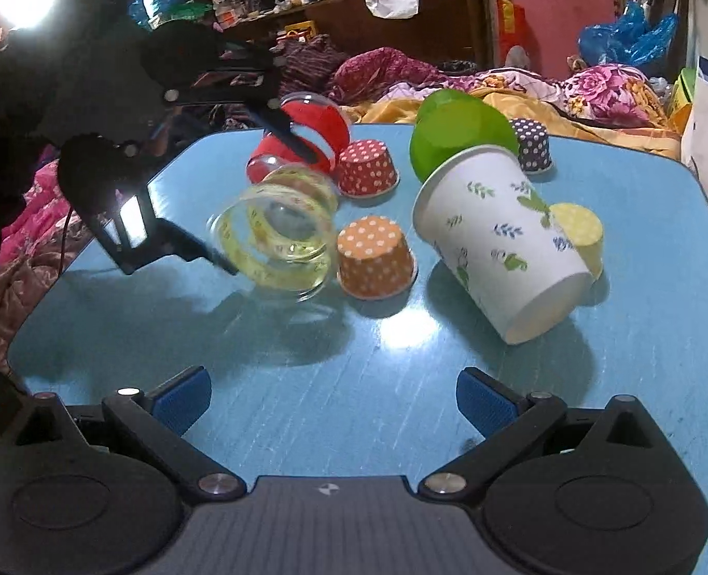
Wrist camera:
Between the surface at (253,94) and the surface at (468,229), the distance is 0.153 meters.
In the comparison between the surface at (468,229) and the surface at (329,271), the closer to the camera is the surface at (468,229).
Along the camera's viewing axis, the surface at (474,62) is 1.995 meters out.
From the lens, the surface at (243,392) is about 0.212 meters away.
